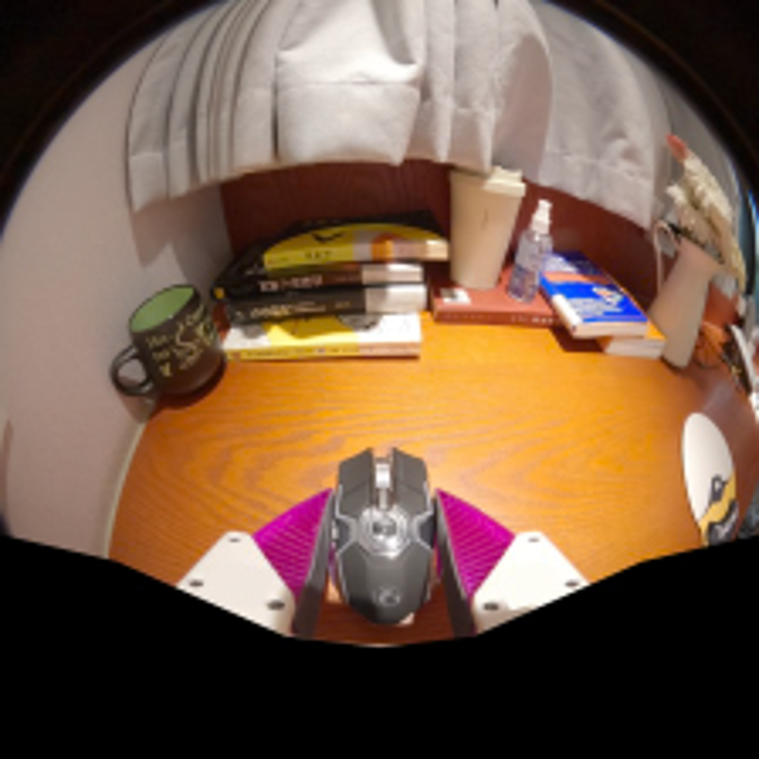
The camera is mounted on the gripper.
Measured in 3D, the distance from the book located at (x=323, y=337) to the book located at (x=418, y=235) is 157 millimetres.
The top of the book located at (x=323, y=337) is 28 millimetres above the tabletop.
